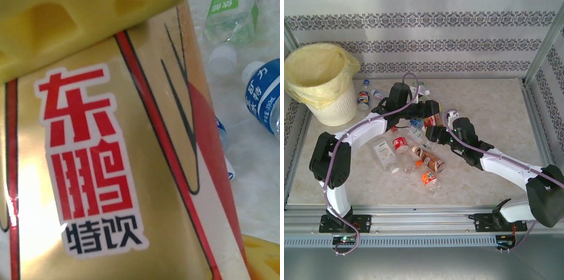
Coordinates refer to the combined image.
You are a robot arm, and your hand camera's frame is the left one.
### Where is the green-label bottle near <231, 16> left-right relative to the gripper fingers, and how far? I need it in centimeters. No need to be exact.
right: 12 cm

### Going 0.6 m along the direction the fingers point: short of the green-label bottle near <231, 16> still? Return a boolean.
false

